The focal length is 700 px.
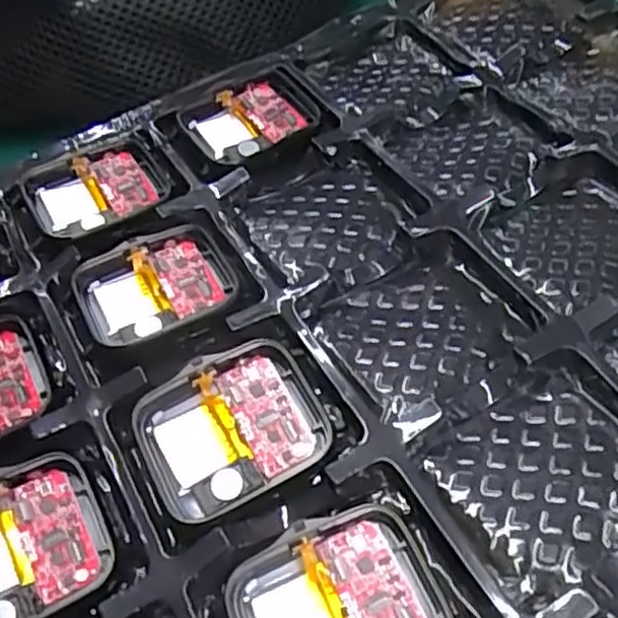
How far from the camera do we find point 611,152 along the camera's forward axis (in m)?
0.220

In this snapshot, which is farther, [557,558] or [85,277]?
[85,277]

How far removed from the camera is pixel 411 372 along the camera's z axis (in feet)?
0.587

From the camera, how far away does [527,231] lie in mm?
207

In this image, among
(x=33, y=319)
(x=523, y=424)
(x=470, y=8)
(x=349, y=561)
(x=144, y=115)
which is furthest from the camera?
(x=470, y=8)

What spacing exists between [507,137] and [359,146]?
1.90 inches

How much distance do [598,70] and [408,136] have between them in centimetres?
7.5

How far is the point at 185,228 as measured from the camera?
0.679 feet

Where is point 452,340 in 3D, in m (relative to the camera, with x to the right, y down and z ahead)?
(0.038, 0.008, 0.184)

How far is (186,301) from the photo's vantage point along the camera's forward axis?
0.195 meters

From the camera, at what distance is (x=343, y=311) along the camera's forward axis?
192 mm

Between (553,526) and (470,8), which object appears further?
(470,8)

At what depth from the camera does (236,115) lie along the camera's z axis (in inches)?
9.48

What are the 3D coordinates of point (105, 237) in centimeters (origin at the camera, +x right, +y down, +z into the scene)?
(-6.1, -2.1, 20.9)

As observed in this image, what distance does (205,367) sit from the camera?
17.3cm

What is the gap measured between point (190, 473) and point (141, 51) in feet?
0.648

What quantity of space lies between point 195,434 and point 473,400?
0.228ft

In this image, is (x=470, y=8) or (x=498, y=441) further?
(x=470, y=8)

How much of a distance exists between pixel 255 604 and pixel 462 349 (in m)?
0.081

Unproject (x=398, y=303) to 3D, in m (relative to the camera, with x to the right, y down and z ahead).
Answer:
(0.025, -0.001, 0.195)

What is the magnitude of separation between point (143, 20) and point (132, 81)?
0.082 ft

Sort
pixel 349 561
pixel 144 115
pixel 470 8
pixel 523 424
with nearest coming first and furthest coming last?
pixel 349 561
pixel 523 424
pixel 144 115
pixel 470 8

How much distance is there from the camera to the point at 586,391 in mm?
177
